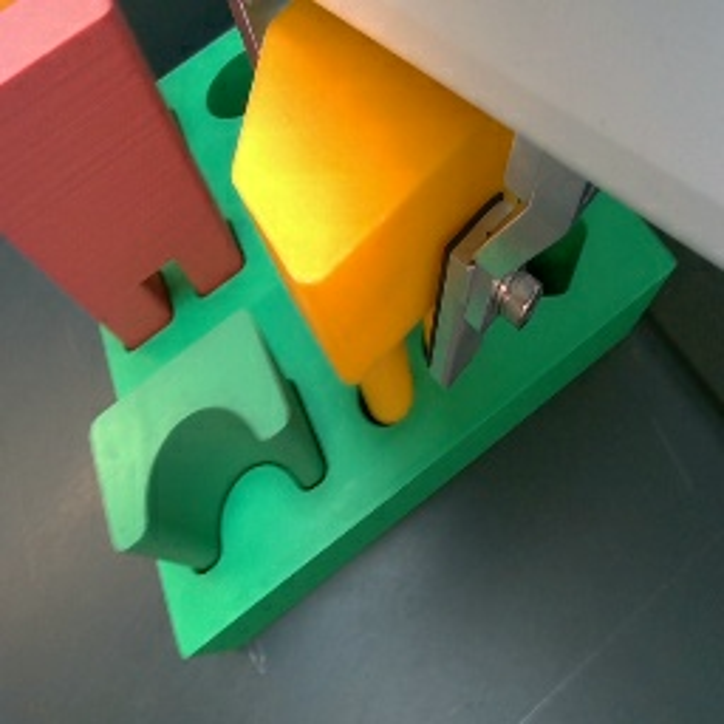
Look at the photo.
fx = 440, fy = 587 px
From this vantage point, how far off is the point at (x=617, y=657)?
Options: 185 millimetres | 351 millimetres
185 millimetres
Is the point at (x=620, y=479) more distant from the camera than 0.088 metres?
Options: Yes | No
Yes
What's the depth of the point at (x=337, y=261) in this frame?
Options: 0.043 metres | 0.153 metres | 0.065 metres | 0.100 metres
0.100 metres
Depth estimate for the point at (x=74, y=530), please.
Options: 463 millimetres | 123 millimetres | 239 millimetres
239 millimetres
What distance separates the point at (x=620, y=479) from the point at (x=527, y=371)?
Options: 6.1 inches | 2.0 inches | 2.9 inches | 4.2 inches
2.9 inches
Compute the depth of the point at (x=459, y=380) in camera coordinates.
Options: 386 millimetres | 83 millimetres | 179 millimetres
179 millimetres
